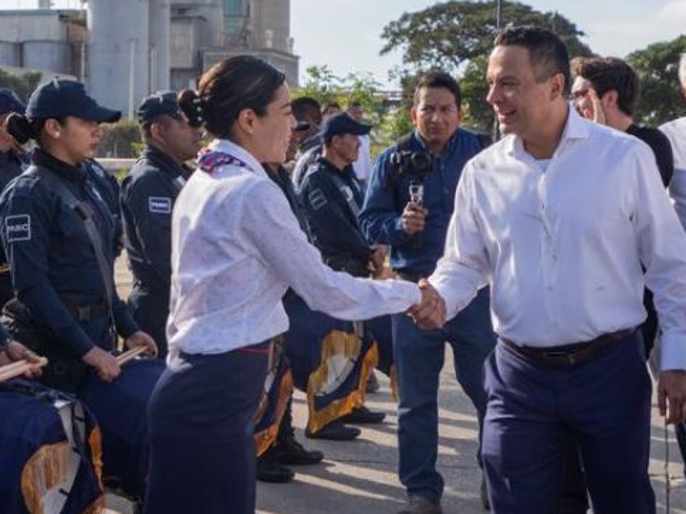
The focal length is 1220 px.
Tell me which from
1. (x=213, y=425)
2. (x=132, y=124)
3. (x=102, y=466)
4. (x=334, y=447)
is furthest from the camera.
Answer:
(x=132, y=124)

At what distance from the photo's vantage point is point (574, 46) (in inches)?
2177

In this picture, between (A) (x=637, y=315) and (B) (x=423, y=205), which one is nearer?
(A) (x=637, y=315)

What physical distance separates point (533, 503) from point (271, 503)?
277 centimetres

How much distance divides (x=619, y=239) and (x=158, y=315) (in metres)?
2.91

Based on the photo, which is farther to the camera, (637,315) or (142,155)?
(142,155)

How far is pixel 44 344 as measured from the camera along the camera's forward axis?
4849mm

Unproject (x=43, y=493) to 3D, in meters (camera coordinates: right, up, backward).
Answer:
(-0.89, -0.70, -3.67)

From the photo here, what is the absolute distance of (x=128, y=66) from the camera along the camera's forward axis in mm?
67552

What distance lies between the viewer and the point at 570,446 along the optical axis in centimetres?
380

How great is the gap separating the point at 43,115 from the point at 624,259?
2359mm

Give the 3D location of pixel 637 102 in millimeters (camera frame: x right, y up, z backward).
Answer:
(1322, 693, -5430)

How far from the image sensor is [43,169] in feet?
16.0

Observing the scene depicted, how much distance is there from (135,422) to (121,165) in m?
32.6

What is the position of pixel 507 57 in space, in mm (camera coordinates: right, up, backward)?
(520, 628, -3830)

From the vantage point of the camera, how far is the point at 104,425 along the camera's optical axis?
451cm

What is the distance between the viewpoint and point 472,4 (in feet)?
200

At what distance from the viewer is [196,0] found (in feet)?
265

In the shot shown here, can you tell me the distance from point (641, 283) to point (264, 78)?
1338mm

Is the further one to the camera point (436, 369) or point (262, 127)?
point (436, 369)

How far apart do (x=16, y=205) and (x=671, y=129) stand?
109 inches

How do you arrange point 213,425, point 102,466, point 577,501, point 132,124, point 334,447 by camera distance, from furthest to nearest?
point 132,124 → point 334,447 → point 577,501 → point 102,466 → point 213,425

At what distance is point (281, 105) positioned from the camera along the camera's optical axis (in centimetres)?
360
